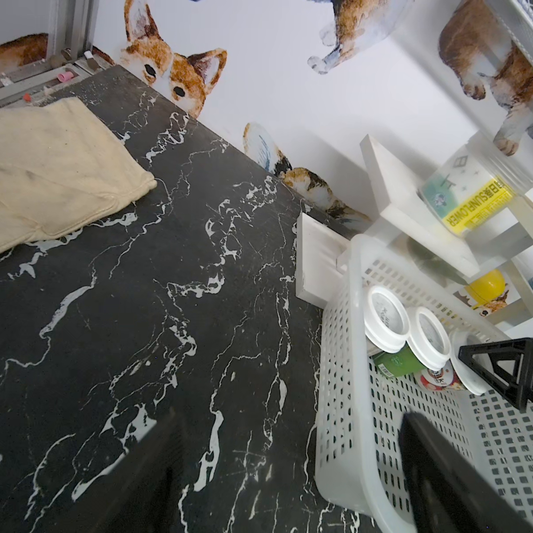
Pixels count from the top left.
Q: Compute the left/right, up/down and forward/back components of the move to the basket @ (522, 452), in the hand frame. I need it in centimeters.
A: right by 29.1, then down by 29.0, then forward by 17.4
